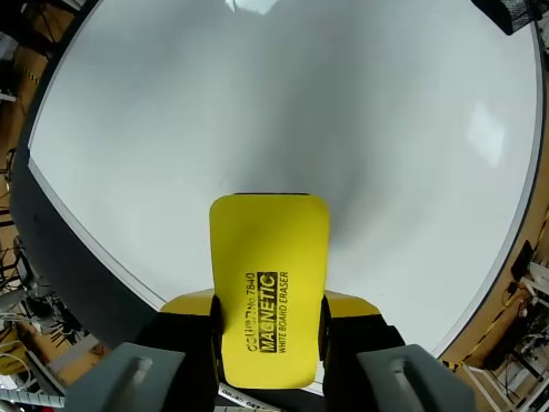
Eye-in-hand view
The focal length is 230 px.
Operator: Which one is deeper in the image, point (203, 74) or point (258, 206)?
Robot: point (203, 74)
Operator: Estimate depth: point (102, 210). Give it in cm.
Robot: about 18.2 cm
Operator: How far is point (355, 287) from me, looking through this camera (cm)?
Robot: about 16.5 cm
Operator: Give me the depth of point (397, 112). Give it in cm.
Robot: about 14.7 cm
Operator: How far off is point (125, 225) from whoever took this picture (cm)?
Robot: about 18.0 cm
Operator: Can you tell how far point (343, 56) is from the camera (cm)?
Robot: about 14.6 cm
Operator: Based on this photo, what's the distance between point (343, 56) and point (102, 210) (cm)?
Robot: about 25.1 cm
